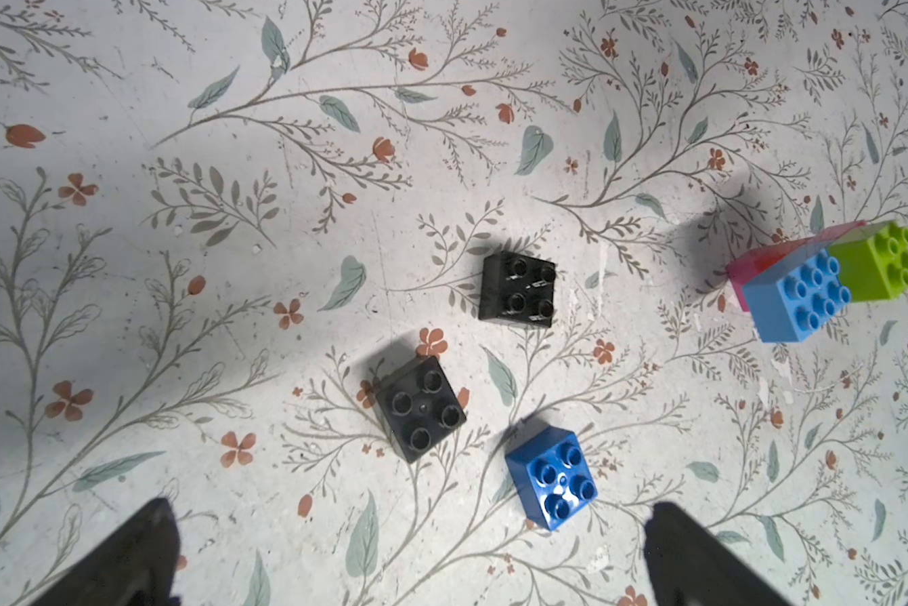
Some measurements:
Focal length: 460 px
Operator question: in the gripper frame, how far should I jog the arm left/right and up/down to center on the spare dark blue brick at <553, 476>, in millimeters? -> 59 right and 87 down
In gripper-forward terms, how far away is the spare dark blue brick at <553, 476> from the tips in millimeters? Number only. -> 84
